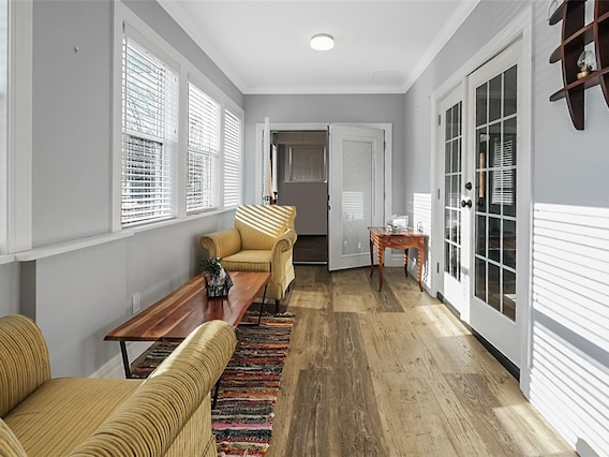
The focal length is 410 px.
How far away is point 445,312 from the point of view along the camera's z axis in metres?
3.70

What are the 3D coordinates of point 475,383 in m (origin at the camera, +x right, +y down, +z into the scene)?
(0.97, 0.88, 2.31)

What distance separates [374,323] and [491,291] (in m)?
1.00

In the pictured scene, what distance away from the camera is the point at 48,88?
73.2 inches

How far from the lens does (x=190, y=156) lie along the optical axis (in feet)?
13.0

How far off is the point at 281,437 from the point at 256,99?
4969 mm

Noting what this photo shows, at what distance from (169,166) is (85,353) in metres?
1.69

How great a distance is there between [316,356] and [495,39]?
2.36 m

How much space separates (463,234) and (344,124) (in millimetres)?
2821

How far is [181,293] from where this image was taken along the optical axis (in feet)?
9.53

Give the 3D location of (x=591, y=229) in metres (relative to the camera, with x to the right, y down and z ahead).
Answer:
(1.15, 0.00, 1.62)

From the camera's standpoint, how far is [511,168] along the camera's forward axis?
8.14ft

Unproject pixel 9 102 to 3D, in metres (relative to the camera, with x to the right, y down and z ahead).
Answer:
(-1.14, -0.49, 1.63)

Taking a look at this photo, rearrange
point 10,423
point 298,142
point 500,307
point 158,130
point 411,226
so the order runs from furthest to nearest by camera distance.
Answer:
1. point 298,142
2. point 411,226
3. point 158,130
4. point 500,307
5. point 10,423

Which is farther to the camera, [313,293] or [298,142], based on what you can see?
[298,142]

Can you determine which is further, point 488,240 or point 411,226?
point 411,226

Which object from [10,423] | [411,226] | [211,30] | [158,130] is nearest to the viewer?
[10,423]

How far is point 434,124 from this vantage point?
420 cm

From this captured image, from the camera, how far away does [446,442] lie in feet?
5.75

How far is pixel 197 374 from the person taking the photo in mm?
1043

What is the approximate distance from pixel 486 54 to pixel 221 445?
112 inches

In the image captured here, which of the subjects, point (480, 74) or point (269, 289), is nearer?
point (480, 74)

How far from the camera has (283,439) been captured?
1796mm
